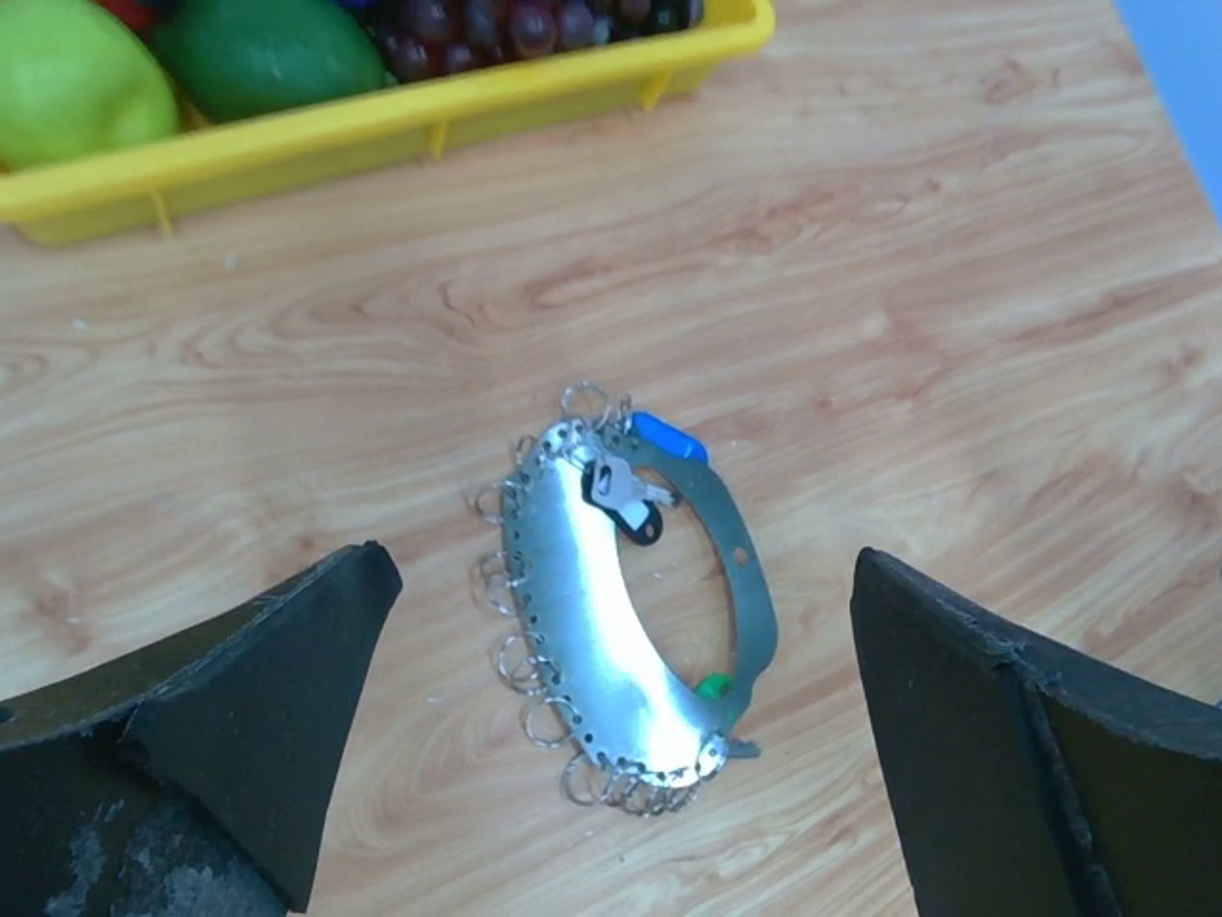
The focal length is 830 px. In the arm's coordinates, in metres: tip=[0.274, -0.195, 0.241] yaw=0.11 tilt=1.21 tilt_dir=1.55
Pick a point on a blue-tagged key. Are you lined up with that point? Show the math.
Blue-tagged key: pixel (653, 428)
Going straight down, the gripper lands at: (445, 654)
Error right in the picture ≈ 0.094 m
Error up in the picture ≈ 0.111 m
Picture right, in the arm's axes = (cos(yaw), sin(yaw)) = (cos(0.11), sin(0.11)) = (0.994, 0.110)
Picture up, in the arm's axes = (-sin(yaw), cos(yaw)) = (-0.110, 0.994)
Move = error right · picture right + error up · picture up = 0.094 · (0.994, 0.110) + 0.111 · (-0.110, 0.994) = (0.081, 0.121) m
New position = tip + move = (0.274, -0.195) + (0.081, 0.121) = (0.355, -0.074) m
Distance to move = √(0.081² + 0.121²) = 0.146 m
Lined up (within 0.02 m)? 0.146 ≥ 0.02, so no
